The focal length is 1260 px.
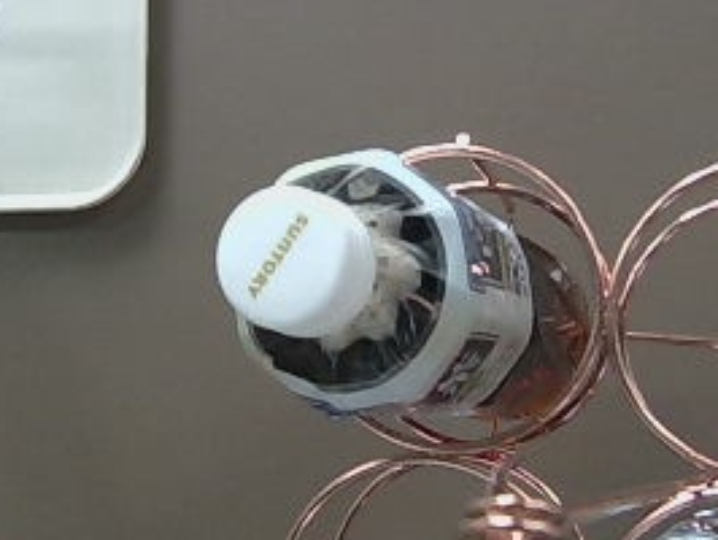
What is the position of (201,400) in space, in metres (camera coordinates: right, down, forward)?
(-0.070, 0.058, 0.561)

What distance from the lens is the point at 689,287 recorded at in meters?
0.55

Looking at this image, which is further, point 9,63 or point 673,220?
point 9,63

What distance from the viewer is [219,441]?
1.829 ft

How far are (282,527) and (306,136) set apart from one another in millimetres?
175

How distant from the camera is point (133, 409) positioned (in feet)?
1.85

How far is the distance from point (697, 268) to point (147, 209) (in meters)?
0.25

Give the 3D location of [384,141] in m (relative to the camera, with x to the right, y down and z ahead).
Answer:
(0.012, -0.058, 0.568)

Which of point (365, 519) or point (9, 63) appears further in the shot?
point (9, 63)

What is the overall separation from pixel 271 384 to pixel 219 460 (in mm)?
40

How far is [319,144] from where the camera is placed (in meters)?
0.57

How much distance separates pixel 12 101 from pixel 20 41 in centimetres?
2.9

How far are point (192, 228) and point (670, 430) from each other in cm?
22.9

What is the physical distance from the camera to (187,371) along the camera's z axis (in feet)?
1.85

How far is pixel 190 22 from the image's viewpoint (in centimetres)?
58.3

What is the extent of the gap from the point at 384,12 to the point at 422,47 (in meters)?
0.02

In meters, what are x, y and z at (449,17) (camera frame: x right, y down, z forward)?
(0.041, -0.116, 0.573)

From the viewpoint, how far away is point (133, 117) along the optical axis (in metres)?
0.58

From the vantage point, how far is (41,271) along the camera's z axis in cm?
57.5

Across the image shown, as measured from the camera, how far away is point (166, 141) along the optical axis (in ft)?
1.89
